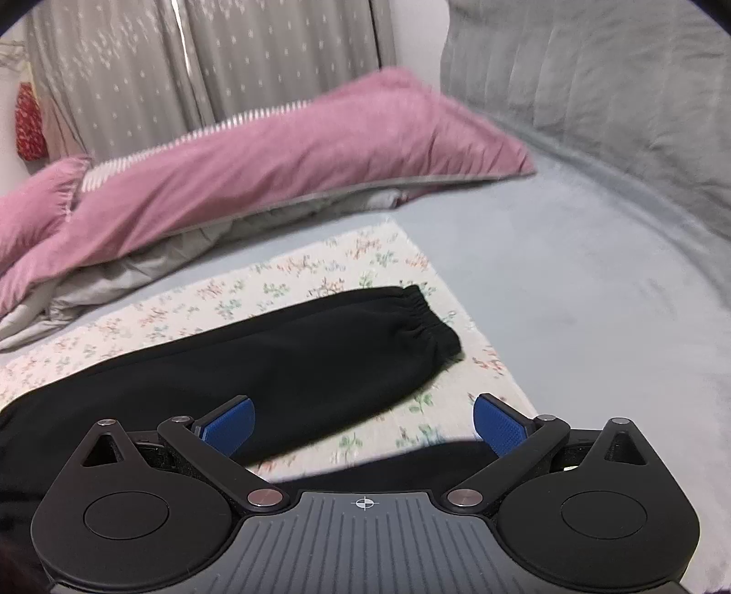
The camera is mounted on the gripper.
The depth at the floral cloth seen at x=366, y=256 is 500 mm.
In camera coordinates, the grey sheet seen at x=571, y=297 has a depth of 388 mm.
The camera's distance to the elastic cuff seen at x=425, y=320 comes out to 368 mm.
